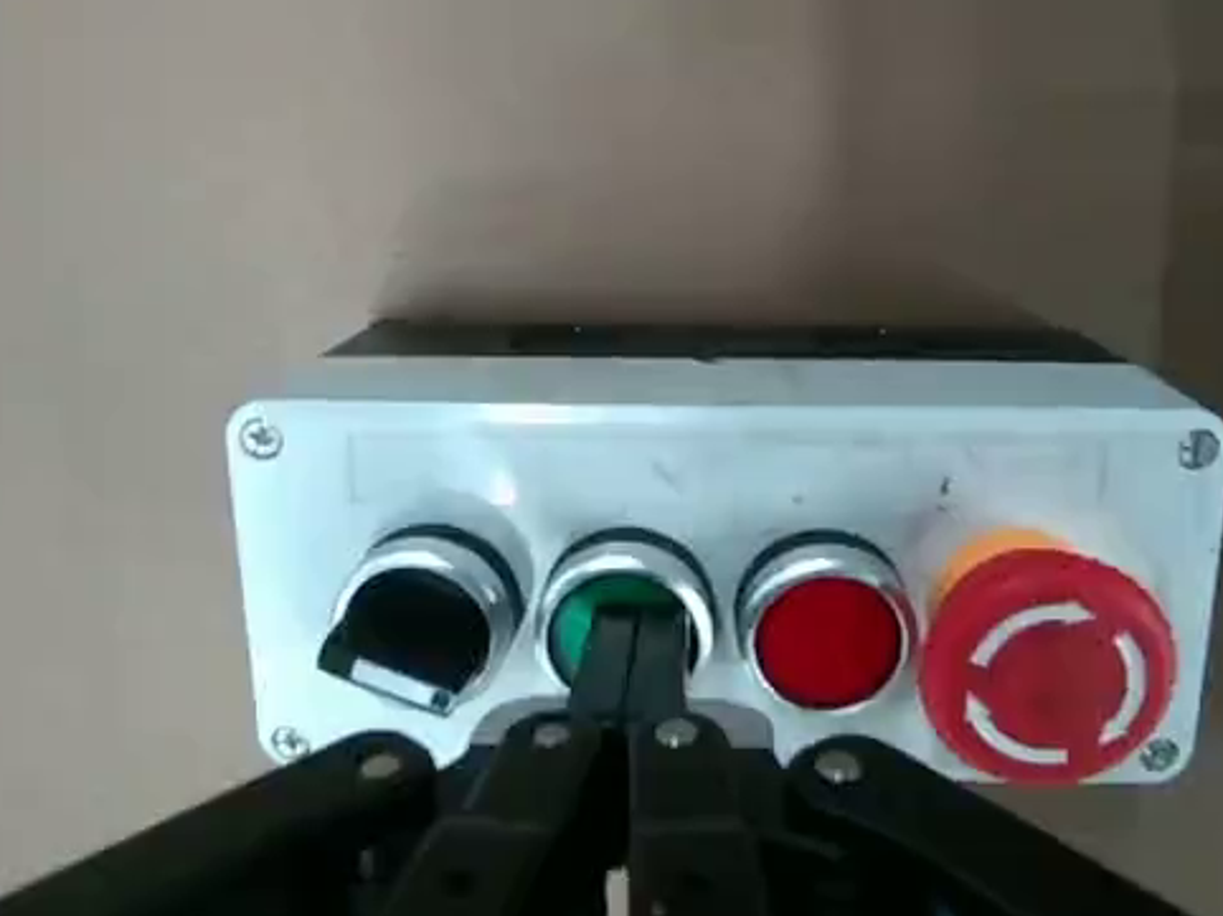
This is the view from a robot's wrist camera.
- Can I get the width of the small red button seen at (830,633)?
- 24 mm
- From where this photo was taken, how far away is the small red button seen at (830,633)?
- 160 mm
